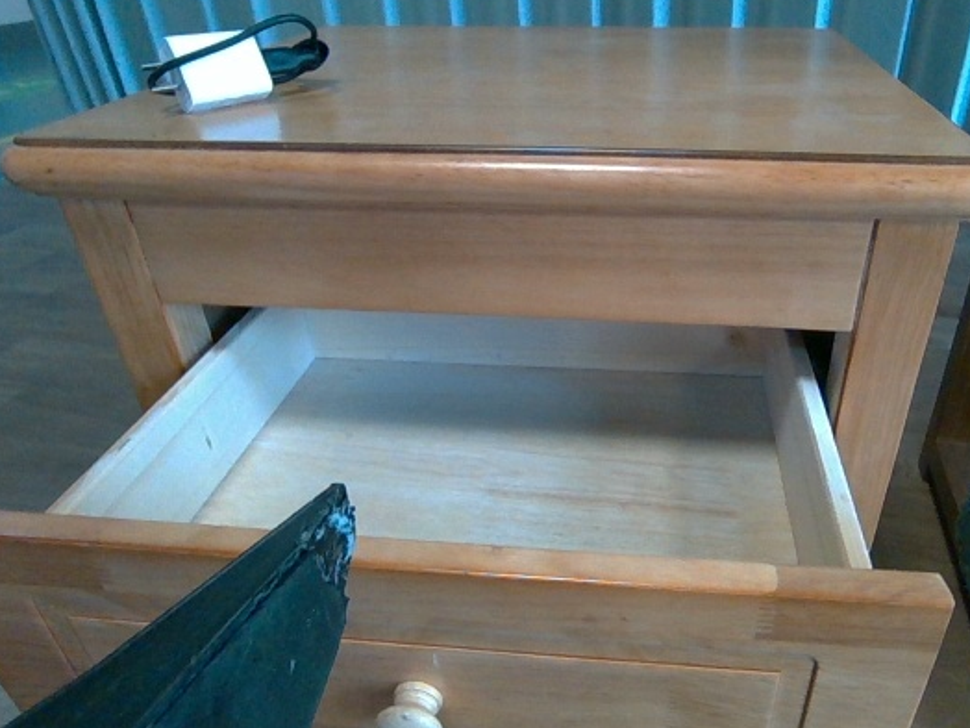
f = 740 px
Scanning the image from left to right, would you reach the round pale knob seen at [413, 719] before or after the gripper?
Before.
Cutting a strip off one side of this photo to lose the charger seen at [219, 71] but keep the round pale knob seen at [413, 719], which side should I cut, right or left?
Left.
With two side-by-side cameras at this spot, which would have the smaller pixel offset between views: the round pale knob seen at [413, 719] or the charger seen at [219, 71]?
The charger.
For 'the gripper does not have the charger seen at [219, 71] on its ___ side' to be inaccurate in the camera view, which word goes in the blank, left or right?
Left.
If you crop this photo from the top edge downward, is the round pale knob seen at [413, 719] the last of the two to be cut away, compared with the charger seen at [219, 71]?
Yes.
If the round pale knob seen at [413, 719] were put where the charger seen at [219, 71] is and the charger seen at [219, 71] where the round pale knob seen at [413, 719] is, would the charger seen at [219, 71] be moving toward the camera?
Yes.
